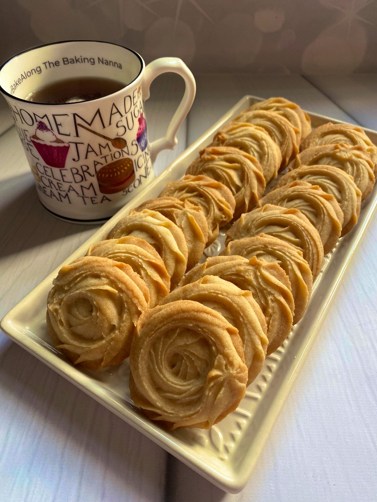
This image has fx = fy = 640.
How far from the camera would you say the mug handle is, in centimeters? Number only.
42.7

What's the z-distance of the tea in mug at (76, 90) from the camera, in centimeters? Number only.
41.3

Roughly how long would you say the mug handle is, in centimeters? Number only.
7.0

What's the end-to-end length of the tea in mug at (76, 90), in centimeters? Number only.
6.5

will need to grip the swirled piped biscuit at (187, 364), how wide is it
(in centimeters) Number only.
6.3

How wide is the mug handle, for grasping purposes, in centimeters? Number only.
3.3

